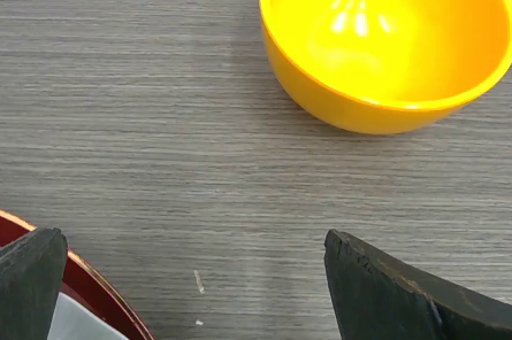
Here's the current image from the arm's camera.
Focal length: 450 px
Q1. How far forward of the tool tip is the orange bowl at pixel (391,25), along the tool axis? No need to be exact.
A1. 13 centimeters ahead.

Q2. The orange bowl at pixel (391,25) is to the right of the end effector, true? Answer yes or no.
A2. Yes

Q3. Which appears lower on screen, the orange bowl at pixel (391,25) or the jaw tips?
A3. The jaw tips are lower in the shot.

